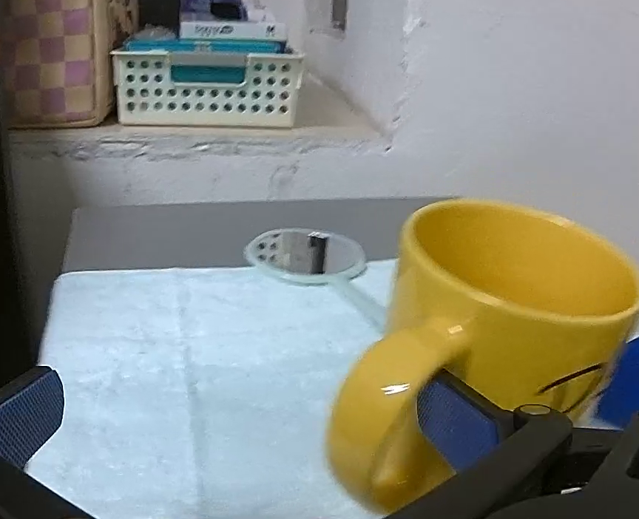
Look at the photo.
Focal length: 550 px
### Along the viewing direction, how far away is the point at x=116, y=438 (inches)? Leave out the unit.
9.1

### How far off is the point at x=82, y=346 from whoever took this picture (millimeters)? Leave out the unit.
287

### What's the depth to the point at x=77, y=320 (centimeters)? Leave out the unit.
30.7

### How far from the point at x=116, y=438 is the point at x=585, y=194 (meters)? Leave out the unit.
0.622

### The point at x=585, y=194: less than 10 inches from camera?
No.

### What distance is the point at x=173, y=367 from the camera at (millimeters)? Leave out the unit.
283

